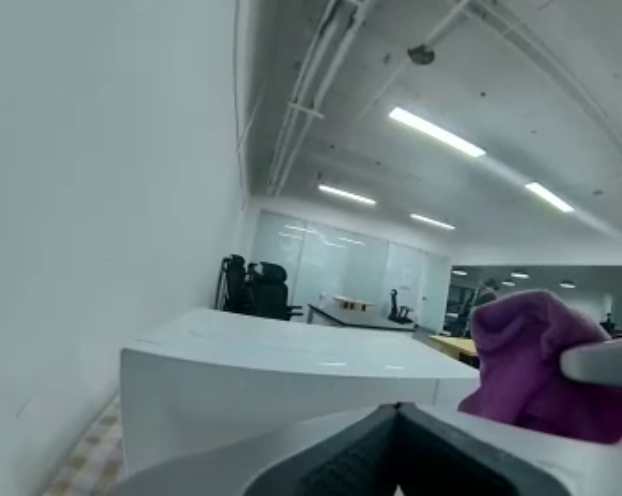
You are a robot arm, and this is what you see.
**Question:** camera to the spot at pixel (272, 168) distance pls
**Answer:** Approximately 455.9 cm

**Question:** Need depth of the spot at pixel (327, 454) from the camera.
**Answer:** Approximately 6.8 cm

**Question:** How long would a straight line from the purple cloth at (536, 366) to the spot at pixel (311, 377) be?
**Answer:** Approximately 21.6 cm

